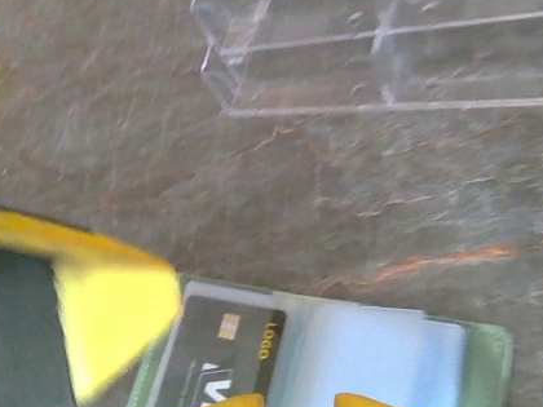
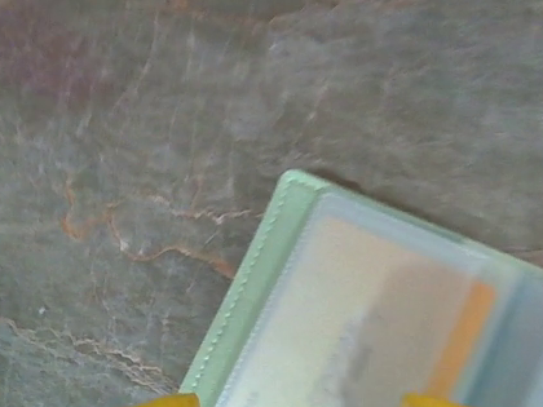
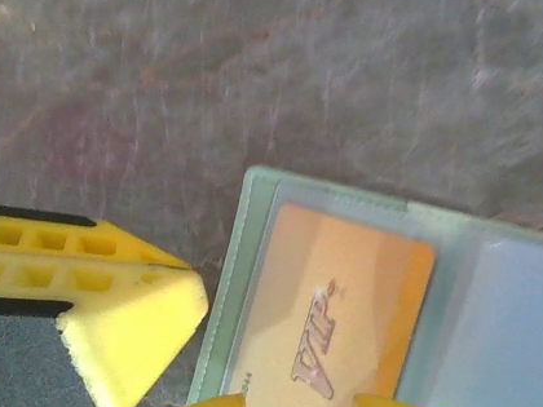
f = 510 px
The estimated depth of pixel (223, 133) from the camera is 7.8 inches.
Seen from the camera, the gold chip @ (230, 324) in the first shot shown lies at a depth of 8.9 inches.
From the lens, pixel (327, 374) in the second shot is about 5.6 inches away.
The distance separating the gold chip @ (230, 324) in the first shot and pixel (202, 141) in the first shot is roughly 4.7 inches.
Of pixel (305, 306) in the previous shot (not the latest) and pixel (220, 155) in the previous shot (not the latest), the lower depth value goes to pixel (305, 306) in the previous shot (not the latest).
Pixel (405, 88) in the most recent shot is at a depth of 6.0 inches.
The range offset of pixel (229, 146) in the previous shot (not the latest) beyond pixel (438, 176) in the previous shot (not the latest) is 1.3 inches.
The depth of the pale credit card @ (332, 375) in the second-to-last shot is 5.6 inches.
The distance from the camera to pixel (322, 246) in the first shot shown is 9.0 inches.
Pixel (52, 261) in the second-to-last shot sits 7.9 inches from the camera.
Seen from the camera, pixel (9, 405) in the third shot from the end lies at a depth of 4.6 inches.
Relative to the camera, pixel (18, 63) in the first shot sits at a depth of 18.4 inches.
